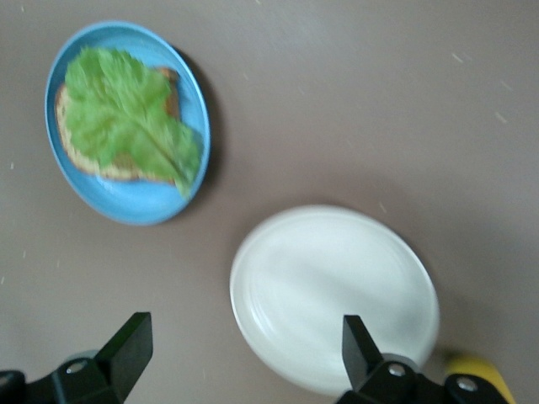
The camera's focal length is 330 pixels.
* **Up/down (gripper camera) from the gripper axis to the blue plate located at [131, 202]:** up
* **TCP lateral offset to the blue plate:** left: 5.5 inches
* **lateral correction for the lettuce:** left: 5.1 inches
* **remaining fingertip advance to the lettuce:** 5.9 inches
